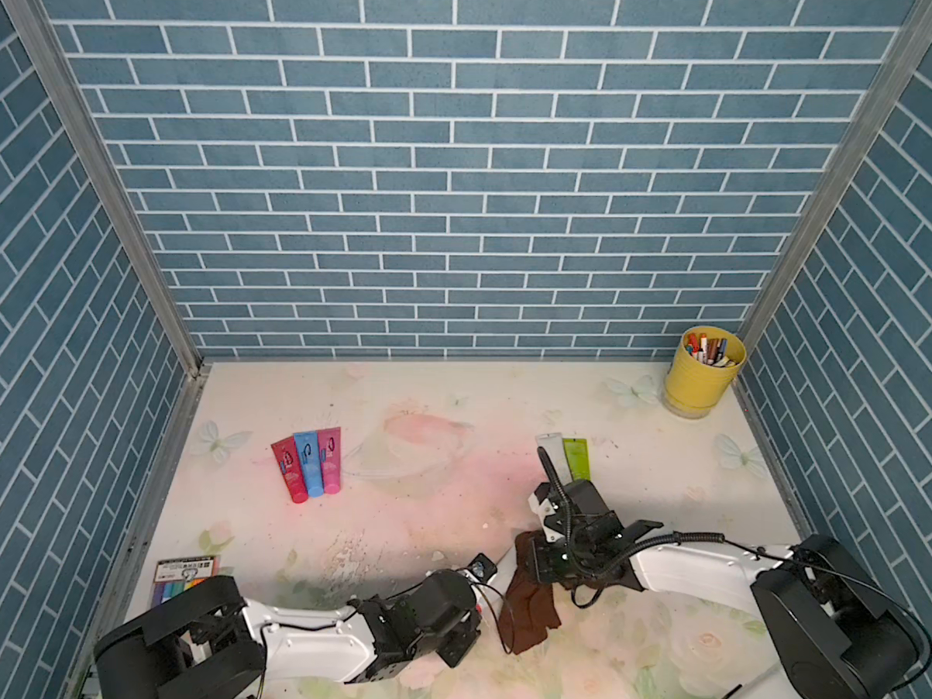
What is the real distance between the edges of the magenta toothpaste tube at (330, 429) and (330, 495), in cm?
13.9
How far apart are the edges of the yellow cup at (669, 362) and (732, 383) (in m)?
0.12
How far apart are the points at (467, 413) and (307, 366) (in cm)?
36.9
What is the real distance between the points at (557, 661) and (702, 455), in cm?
50.0
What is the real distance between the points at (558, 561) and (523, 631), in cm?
13.4
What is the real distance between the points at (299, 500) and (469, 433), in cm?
34.4
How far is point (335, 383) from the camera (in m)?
1.21
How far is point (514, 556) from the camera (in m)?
0.94
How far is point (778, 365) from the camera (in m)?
1.13
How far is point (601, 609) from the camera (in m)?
0.89
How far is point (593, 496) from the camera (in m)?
0.75
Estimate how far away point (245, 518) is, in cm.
100.1
